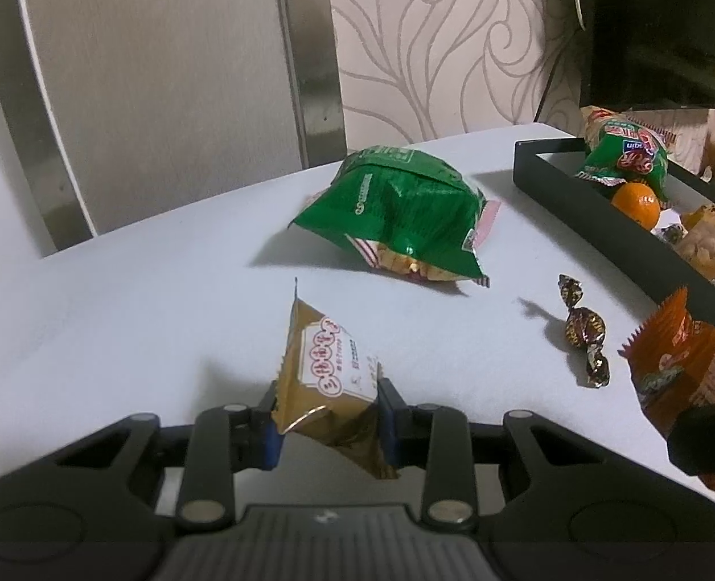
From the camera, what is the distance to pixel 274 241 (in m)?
0.324

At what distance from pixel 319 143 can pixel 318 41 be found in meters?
0.127

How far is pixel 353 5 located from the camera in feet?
1.511

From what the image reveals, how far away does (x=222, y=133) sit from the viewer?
444 mm

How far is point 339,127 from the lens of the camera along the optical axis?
48.9 centimetres

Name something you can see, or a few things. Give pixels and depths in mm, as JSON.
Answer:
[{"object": "table", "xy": [93, 335], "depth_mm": 249}, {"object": "gold-brown packet", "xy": [327, 375], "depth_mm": 130}]

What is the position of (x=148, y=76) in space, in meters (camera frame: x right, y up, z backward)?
(-0.220, 0.231, -0.370)

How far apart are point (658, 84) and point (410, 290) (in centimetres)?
86.8

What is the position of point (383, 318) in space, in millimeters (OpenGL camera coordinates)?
(16, -16, -249)

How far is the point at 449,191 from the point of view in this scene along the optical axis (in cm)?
25.9

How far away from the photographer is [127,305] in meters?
0.272

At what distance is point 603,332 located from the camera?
208 millimetres

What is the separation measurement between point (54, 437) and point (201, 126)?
1.202 feet

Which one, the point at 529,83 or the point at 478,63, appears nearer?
the point at 478,63

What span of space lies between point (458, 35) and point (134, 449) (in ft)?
2.150

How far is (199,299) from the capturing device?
0.273m

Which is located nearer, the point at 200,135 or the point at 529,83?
the point at 200,135

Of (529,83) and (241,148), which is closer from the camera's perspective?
(241,148)
